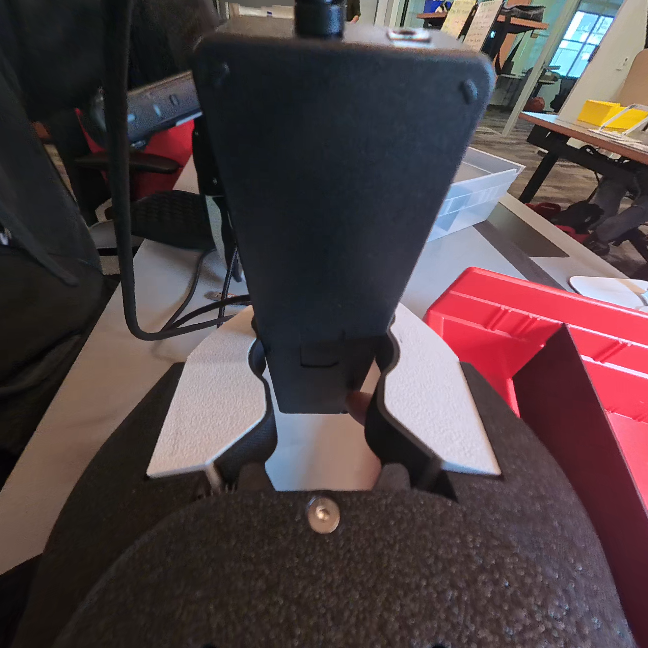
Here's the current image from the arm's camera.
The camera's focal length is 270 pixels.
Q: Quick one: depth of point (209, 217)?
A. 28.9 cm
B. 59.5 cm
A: A. 28.9 cm
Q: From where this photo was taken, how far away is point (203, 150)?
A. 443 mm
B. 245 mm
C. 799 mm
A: B. 245 mm
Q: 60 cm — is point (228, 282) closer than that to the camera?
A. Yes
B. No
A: A. Yes
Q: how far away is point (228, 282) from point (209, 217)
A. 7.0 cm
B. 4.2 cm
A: A. 7.0 cm
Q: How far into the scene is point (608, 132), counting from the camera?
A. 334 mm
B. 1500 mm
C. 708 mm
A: B. 1500 mm
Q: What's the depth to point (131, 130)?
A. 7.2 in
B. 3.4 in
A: A. 7.2 in
